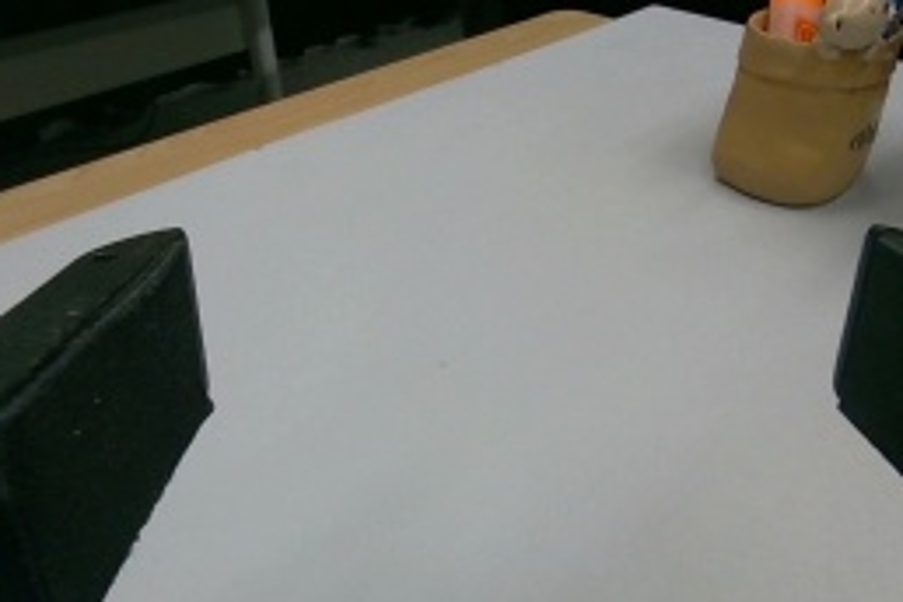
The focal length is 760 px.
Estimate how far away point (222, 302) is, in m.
0.319
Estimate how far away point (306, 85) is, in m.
2.276
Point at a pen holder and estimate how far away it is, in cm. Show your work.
Position in the image: (799, 117)
Edges: (778, 200), (820, 48)
Size in pixels = √((820 - 778)² + (200 - 48)²) = 158 px
Actual size ≈ 7.2 cm
Depth = focal length × actual size / size in pixels = 760 × 7.2 / 158 = 34.6 cm
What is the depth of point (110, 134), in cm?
200.7
